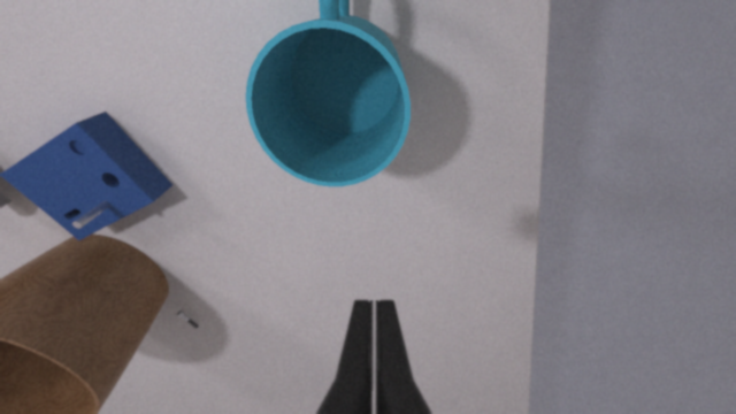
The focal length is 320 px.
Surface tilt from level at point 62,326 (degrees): 86
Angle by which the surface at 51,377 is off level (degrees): 86
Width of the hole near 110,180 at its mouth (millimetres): 14
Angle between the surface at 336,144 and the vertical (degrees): 0
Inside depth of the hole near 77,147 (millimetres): 4
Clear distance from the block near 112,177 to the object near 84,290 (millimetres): 15
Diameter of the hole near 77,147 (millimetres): 12
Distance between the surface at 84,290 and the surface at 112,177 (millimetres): 102
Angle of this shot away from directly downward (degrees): 32
